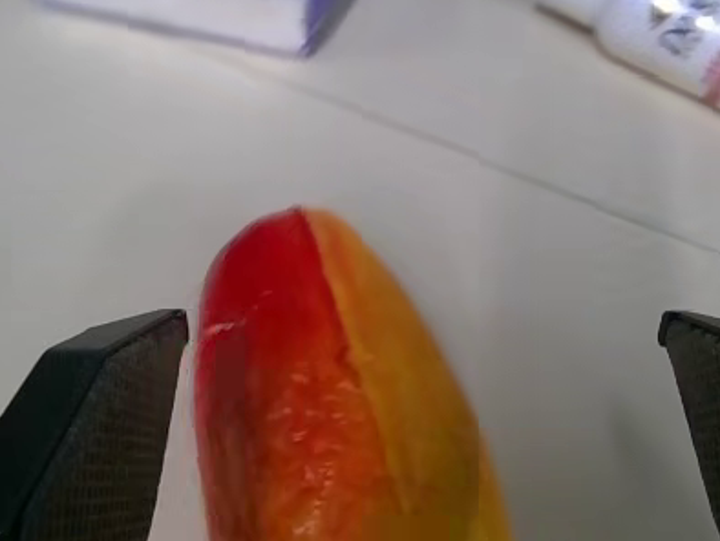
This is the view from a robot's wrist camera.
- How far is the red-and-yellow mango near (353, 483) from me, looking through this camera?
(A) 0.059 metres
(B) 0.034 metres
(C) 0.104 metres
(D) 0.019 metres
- (C)
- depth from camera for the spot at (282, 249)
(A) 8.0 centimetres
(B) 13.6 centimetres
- (B)
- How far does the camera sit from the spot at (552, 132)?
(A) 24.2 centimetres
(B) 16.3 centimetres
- (A)
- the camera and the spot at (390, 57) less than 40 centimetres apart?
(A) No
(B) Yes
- (B)
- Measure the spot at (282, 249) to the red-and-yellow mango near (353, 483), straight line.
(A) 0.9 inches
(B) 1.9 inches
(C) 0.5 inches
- (B)
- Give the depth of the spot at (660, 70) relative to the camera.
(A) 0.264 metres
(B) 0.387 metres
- (A)
